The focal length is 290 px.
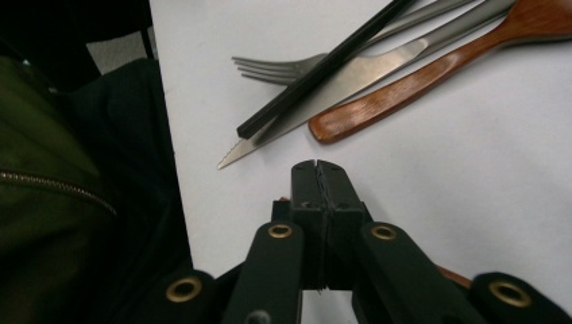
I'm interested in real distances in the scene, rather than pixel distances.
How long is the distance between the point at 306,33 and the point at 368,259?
0.168 meters

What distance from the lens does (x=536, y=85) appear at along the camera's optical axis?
13.8 cm

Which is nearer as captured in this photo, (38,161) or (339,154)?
(339,154)

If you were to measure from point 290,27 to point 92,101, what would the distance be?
223 mm

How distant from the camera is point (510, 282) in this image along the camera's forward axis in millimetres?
53

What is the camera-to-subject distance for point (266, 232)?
0.066m

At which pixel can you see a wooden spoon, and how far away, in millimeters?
(431, 81), 144 millimeters

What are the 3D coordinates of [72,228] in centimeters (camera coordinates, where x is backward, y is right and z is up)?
(-17.8, -13.1, -4.1)

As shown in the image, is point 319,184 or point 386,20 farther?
point 386,20

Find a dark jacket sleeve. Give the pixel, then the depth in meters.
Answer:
[81,203], 0.185 meters

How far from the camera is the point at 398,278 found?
0.052m

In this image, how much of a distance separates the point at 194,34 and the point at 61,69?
0.271 m

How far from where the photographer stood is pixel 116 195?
232 millimetres

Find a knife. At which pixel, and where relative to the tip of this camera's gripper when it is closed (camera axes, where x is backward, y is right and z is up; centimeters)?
(362, 84), offset (-4.3, 3.2, 4.8)

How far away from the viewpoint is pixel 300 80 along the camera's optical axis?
0.493 feet

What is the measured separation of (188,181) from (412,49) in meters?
0.139

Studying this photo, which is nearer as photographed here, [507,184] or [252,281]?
[252,281]

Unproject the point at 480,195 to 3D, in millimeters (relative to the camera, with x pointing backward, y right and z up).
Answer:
(-116, 78, -13)

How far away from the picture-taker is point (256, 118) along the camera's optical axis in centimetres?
13.9

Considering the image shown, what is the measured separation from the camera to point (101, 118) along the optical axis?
28.4cm

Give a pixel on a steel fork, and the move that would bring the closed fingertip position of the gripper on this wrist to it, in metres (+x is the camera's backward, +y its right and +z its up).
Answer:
(283, 66), offset (-0.059, -0.010, 0.062)
